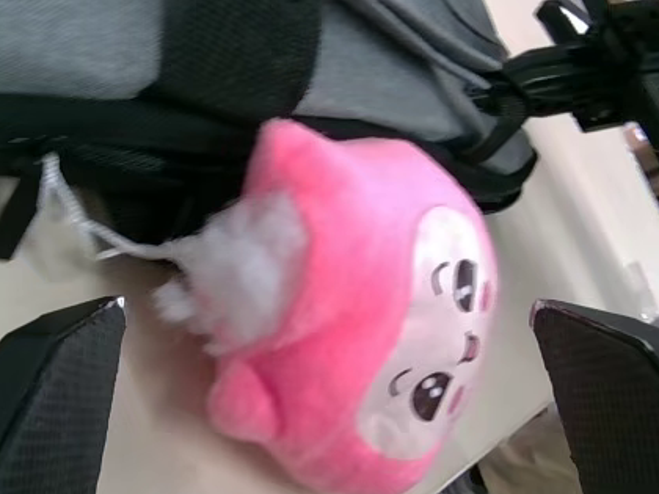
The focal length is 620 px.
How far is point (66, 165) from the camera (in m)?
0.140
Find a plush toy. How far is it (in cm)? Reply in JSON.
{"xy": [360, 309], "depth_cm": 13.9}
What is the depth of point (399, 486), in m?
0.165
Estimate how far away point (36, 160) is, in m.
0.137
